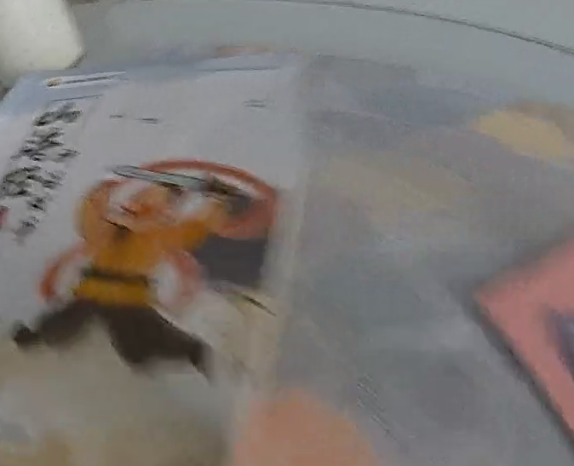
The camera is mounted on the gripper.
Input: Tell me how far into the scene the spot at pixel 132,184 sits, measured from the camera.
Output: Roughly 19.9 cm
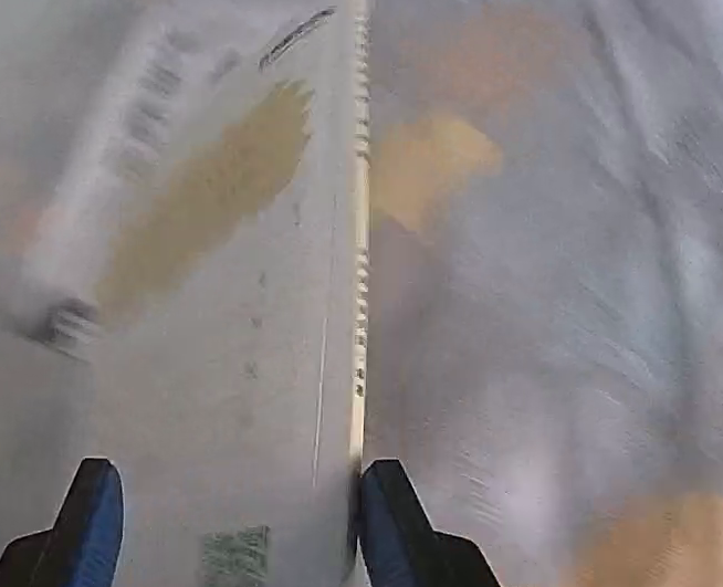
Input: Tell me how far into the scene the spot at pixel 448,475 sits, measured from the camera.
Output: Roughly 16.6 cm
